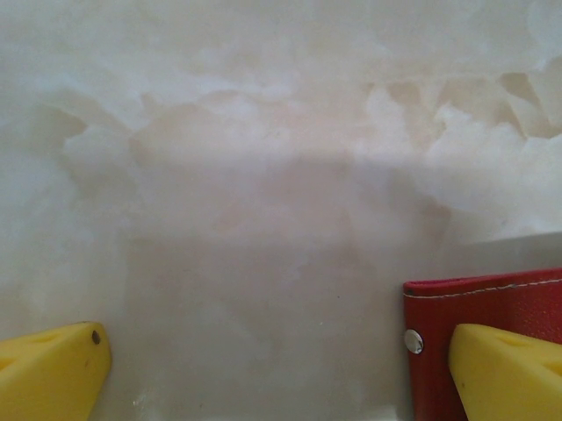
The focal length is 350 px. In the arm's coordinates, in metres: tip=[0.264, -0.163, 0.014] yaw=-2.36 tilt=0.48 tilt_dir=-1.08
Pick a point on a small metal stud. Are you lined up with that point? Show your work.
Small metal stud: at (413, 339)
Going straight down, the gripper lands at: (275, 333)
Error right in the image ≈ 0.038 m
Error up in the image ≈ -0.001 m
Image right, in the arm's axes = (cos(yaw), sin(yaw)) = (cos(-2.36), sin(-2.36)) = (-0.710, -0.704)
Image up, in the arm's axes = (-sin(yaw), cos(yaw)) = (0.704, -0.710)
Move = error right * image right + error up * image up = 0.038 * (-0.710, -0.704) + (-0.001) * (0.704, -0.710) = (-0.028, -0.026) m
Target = tip + move = (0.264, -0.163) + (-0.028, -0.026) = (0.236, -0.189) m
Distance to move = sqrt((-0.028)^2 + (-0.026)^2) = 0.038 m
Lined up (within 0.02 m)? 0.038 >= 0.02, so no
